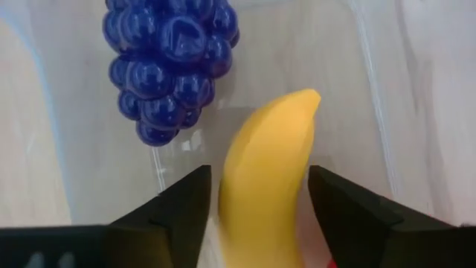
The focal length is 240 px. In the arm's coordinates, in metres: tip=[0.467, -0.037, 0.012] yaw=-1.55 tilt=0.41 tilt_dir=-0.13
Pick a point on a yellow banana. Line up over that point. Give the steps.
Yellow banana: pixel (271, 145)
Going straight down, the gripper lands at: (262, 178)
Gap right in the picture ≈ 0.001 m
Gap up in the picture ≈ 0.015 m
Picture right, in the arm's axes = (cos(yaw), sin(yaw)) = (cos(-1.55), sin(-1.55)) = (0.021, -1.000)
Picture up, in the arm's axes = (-sin(yaw), cos(yaw)) = (1.000, 0.021)
Move = gap right × picture right + gap up × picture up = 0.001 × (0.021, -1.000) + 0.015 × (1.000, 0.021) = (0.015, -0.001) m
Target = tip + move = (0.467, -0.037) + (0.015, -0.001) = (0.482, -0.038) m
Distance to move = √(0.015² + (-0.001)²) = 0.015 m
Lined up before moving (within 0.02 m)? 0.015 < 0.02, so yes
